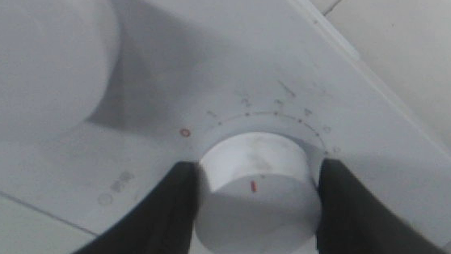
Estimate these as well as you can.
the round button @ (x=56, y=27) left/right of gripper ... left
